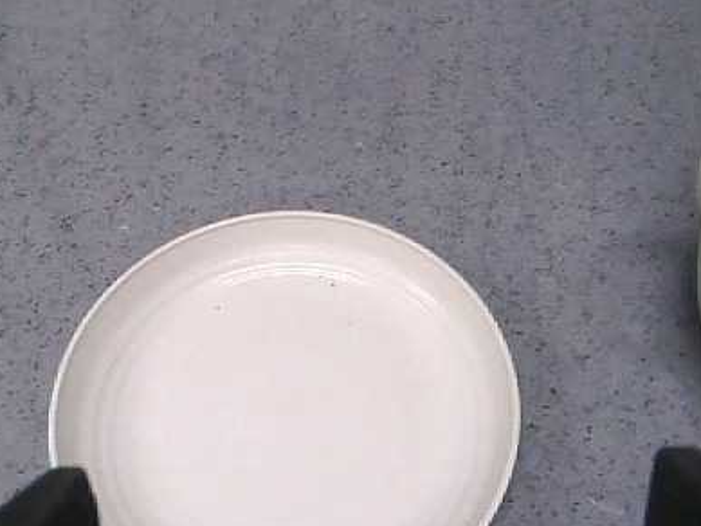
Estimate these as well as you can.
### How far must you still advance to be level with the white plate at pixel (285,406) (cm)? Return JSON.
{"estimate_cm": 24.9}

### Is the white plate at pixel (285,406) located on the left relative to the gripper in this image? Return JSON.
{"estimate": true}

